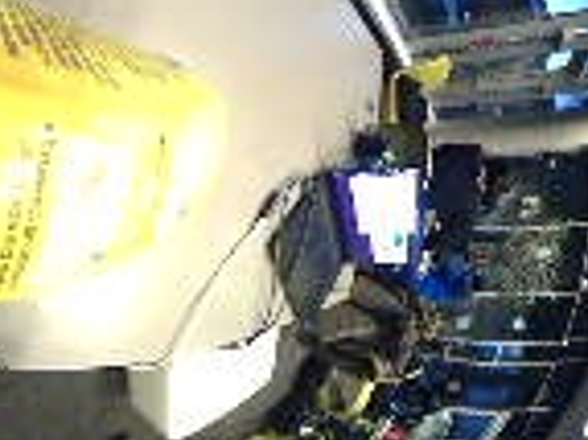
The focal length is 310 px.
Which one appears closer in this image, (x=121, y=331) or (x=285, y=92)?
(x=121, y=331)

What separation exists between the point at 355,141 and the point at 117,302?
0.81 metres

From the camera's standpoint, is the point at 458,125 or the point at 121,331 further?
the point at 458,125

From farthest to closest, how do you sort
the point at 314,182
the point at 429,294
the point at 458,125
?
the point at 458,125
the point at 429,294
the point at 314,182

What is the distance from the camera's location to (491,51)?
2761mm

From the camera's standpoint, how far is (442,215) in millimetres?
1697

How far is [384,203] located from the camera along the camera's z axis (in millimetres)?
810

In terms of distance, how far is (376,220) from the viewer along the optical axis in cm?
86.4

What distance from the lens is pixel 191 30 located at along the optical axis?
375 millimetres

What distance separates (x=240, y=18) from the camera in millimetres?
455

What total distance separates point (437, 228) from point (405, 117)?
828 mm

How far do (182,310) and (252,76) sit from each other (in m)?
0.42

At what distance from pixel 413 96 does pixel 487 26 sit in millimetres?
1240

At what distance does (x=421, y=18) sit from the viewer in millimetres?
2660

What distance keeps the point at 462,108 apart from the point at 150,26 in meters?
4.71

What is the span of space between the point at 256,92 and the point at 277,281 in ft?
1.34

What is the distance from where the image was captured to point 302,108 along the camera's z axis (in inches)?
26.91

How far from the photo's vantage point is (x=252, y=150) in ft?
1.84

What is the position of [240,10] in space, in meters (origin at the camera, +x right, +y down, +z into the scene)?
(-0.083, -0.359, 0.452)

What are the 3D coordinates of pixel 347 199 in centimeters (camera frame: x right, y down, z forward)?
(13.6, -4.8, 83.6)

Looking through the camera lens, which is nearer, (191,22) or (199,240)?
(191,22)

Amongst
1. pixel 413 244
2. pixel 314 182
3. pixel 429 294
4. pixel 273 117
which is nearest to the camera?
pixel 273 117

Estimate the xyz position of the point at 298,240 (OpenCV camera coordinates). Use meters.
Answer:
(0.010, 0.046, 0.748)
